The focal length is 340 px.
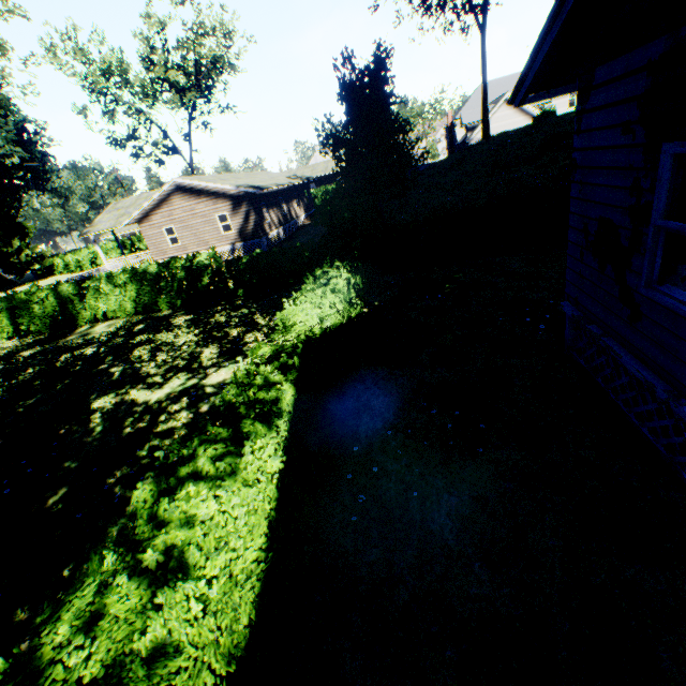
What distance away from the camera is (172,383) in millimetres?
9523

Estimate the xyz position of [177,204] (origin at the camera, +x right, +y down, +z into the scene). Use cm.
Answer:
(-1325, -1110, 2744)

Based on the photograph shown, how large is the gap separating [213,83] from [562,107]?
5031 cm

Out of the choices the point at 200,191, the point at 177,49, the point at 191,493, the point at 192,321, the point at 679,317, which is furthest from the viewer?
the point at 177,49

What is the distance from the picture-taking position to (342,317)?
28.1ft

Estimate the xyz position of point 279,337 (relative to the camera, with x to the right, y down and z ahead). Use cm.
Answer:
(-116, -11, 623)

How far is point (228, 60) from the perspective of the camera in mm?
41875

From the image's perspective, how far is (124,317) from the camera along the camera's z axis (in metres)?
18.1

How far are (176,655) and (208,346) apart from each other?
10.0 meters

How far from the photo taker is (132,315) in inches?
691

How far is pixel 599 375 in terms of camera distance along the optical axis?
5.61 m

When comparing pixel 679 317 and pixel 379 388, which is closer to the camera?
pixel 679 317

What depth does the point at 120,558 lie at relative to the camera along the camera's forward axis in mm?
2842

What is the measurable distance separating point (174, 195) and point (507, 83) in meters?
56.7

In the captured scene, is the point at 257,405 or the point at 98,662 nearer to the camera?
the point at 98,662

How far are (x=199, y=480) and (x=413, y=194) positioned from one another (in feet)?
89.3

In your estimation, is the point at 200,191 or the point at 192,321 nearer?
the point at 192,321

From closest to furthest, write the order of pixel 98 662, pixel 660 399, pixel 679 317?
1. pixel 98 662
2. pixel 679 317
3. pixel 660 399

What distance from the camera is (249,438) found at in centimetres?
386

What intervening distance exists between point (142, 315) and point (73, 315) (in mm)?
3544

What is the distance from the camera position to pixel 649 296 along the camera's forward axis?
402 cm

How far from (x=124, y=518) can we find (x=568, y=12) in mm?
9054

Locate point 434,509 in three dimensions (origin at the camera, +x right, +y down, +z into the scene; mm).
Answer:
(1166, 2120, 4363)
